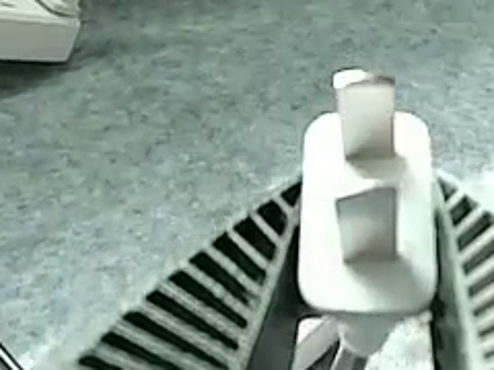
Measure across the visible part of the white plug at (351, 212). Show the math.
Actual size ≈ 1.7 cm
Edge pixels: (301, 212), (433, 212)
Size in the image = 433 - 301 = 132 px
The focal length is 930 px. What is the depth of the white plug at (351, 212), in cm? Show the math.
Depth = focal length * actual size / size in the image = 930 * 1.7 / 132 = 12.0 cm
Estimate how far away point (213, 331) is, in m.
0.10
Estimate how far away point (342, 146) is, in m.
0.12
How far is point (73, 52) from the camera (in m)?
0.38
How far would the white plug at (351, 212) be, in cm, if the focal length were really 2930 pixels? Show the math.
Depth = focal length * actual size / size in the image = 2930 * 1.7 / 132 = 37.7 cm
